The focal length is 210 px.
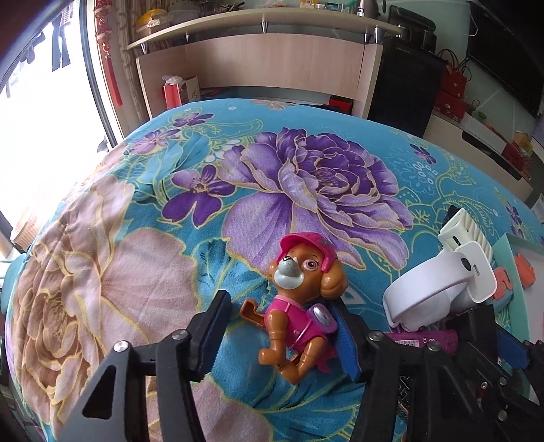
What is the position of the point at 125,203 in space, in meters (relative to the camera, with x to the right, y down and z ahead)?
(-0.140, -0.033, 0.156)

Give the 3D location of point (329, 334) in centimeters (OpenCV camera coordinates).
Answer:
(2.6, 4.6, 9.2)

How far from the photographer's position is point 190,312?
11.5cm

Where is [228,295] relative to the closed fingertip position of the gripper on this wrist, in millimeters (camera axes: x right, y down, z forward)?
(-27, -3, -17)

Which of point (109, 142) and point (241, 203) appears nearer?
point (241, 203)

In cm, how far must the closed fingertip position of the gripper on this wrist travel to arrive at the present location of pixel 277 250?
3.1

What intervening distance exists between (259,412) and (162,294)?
0.095 metres

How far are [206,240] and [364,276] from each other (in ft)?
0.379

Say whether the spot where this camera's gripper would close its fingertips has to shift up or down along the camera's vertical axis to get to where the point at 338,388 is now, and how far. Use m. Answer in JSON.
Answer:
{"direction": "down", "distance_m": 0.048}

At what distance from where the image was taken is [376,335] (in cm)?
7.3

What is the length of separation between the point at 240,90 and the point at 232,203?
162.9cm

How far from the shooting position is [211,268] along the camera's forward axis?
0.135 meters

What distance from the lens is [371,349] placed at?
68mm

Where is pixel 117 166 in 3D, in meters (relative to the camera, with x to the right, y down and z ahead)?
(-0.202, -0.094, 0.196)

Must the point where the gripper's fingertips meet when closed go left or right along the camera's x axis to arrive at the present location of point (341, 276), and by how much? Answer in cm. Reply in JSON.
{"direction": "right", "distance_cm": 3.3}

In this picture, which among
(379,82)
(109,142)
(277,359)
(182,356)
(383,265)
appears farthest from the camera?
(109,142)

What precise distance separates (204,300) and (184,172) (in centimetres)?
13.2

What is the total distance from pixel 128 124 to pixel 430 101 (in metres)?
1.811

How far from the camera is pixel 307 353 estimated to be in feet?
0.284

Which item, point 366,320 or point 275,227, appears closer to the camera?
point 366,320

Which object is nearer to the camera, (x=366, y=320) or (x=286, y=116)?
(x=366, y=320)

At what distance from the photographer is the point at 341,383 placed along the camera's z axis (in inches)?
3.68

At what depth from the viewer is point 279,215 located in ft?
0.535

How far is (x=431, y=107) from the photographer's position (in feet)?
2.422

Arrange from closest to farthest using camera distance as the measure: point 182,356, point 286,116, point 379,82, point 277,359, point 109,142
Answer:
point 182,356 → point 277,359 → point 286,116 → point 379,82 → point 109,142

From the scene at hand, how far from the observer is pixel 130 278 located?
0.406 feet

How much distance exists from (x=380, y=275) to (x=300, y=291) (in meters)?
0.072
